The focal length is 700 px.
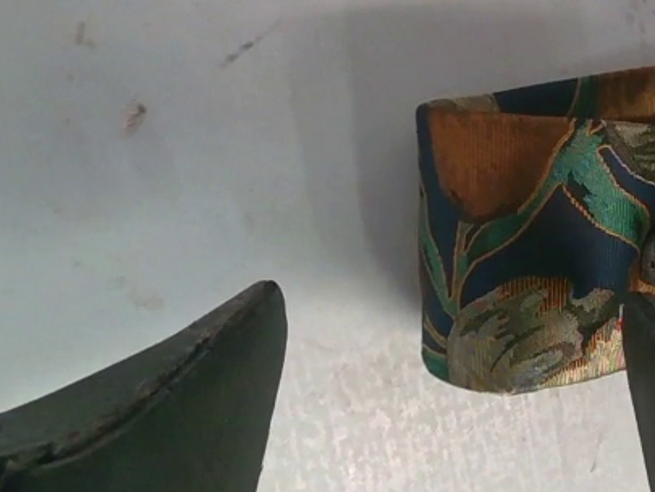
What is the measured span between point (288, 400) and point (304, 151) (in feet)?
0.217

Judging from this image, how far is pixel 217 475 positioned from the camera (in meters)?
0.116

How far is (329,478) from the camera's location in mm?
197

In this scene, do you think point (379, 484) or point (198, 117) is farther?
point (379, 484)

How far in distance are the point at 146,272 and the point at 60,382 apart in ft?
0.103

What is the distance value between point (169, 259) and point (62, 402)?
86 mm

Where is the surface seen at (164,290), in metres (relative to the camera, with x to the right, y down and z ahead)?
(-0.039, 0.011, 0.180)

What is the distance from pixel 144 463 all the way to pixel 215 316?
4.1 centimetres

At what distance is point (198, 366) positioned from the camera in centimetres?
10.7

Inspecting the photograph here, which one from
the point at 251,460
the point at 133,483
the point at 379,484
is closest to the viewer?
the point at 133,483

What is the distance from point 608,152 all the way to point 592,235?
19 millimetres

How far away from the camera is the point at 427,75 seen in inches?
7.49

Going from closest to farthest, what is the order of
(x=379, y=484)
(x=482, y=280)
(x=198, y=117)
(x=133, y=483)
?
(x=133, y=483), (x=482, y=280), (x=198, y=117), (x=379, y=484)

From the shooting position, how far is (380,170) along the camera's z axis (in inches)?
7.49

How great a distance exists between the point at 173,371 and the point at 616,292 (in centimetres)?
10.1

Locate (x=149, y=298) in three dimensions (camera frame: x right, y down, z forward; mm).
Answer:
(-42, 13, 179)

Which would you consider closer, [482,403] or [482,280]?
[482,280]

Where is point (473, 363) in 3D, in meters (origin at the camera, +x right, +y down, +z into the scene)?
(0.034, 0.027, 0.158)

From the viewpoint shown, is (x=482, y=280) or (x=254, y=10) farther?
(x=254, y=10)

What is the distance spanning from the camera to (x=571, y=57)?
0.202 meters

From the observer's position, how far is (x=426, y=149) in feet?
0.536

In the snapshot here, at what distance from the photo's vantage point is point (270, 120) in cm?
18.1

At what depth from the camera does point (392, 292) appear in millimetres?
196
